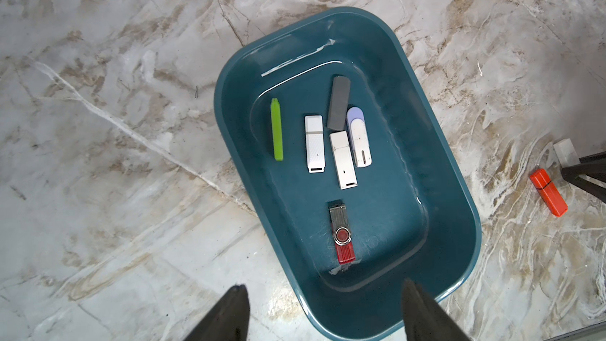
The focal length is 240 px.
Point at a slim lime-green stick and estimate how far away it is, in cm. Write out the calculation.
Pixel: (276, 130)
Edges: (274, 98), (279, 161)
Span in pixels = √((279 - 274)² + (161 - 98)²) = 63 px
True span ≈ 5.8 cm
Distance = focal length · true span / span in pixels = 240 · 5.8 / 63 = 22.1 cm
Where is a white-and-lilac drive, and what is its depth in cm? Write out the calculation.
Pixel: (358, 137)
Edges: (353, 107), (364, 166)
Span in pixels = √((364 - 353)² + (166 - 107)²) = 60 px
True span ≈ 6.0 cm
Distance = focal length · true span / span in pixels = 240 · 6.0 / 60 = 24.0 cm
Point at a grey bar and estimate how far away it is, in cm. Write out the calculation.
Pixel: (340, 102)
Edges: (335, 131), (342, 76)
Span in pixels = √((342 - 335)² + (131 - 76)²) = 55 px
True span ≈ 5.6 cm
Distance = focal length · true span / span in pixels = 240 · 5.6 / 55 = 24.4 cm
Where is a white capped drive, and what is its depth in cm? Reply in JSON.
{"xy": [314, 142], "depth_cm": 24.9}
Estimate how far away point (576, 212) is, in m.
0.296
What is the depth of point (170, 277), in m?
0.233
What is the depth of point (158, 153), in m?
0.238
